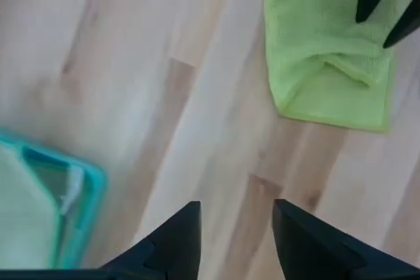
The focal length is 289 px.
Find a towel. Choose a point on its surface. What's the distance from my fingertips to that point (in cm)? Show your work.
Where the fingertips would meet: pixel (235, 213), depth ≈ 11.0 cm
Towel: pixel (331, 75), depth ≈ 30.8 cm
Forward = object depth - fingertip depth = 30.8 - 11.0 = 19.8 cm
Right of the fingertips ≈ 12.1 cm
Down from the fingertips ≈ -11.3 cm
Total distance = sqrt(forward^2 + right^2 + down^2) = sqrt(19.8^2 + 12.1^2 + (-11.3)^2) = 25.8 cm
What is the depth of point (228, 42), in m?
0.301
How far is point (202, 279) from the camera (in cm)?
31.6
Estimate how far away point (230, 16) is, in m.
0.300
